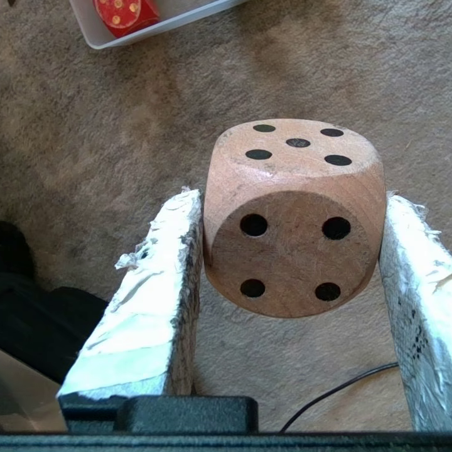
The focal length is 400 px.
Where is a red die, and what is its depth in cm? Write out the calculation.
Pixel: (120, 17)
Opposite edges: (101, 18), (158, 18)
Size in pixels = 158 - 101 = 57 px
True size: about 5.7 cm
Distance from the camera = focal length * true size / size in pixels = 400 * 5.7 / 57 = 40.0 cm
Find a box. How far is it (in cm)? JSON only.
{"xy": [98, 35], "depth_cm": 40.0}
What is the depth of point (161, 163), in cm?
49.8
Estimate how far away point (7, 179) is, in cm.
50.8
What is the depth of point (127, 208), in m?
0.516
